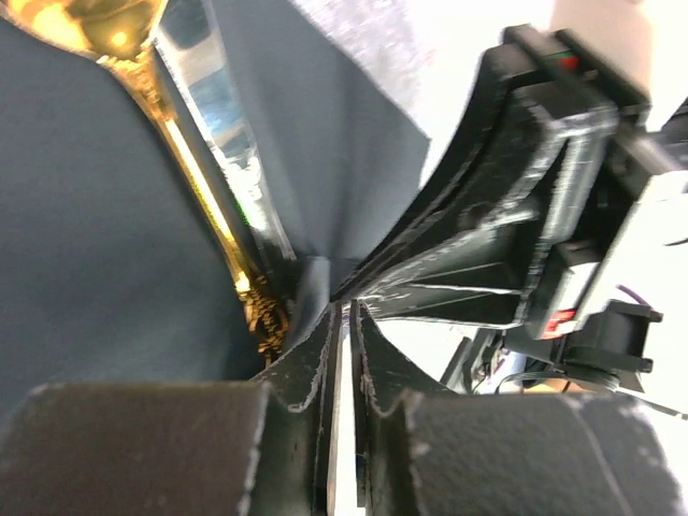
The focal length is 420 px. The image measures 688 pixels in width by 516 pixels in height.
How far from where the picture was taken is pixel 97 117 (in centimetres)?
10.1

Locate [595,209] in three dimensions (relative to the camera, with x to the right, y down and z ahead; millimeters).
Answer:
(80, -17, 137)

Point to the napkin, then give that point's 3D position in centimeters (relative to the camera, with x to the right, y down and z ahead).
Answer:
[97,215], at (-6.4, -1.1, 10.5)

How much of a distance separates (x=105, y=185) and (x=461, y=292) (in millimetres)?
140

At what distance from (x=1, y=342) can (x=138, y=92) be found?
6.7 centimetres

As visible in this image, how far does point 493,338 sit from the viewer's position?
1.515 feet

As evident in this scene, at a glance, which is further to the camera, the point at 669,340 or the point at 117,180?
the point at 669,340

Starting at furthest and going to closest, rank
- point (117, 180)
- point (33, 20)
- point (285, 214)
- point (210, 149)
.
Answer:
1. point (285, 214)
2. point (210, 149)
3. point (117, 180)
4. point (33, 20)

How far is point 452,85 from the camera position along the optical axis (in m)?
0.263

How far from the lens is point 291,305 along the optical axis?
0.172 meters

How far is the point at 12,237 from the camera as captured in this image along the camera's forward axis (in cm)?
9.1

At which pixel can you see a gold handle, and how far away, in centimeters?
(204, 184), 12.9 centimeters

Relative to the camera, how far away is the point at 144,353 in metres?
0.124

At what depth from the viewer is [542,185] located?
0.130 meters

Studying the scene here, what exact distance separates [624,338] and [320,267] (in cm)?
33.9

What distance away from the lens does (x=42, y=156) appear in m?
0.093

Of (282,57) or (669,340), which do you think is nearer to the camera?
(282,57)

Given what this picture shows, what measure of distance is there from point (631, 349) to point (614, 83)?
34.4cm

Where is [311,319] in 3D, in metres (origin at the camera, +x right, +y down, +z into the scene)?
(-0.016, 0.024, 0.170)
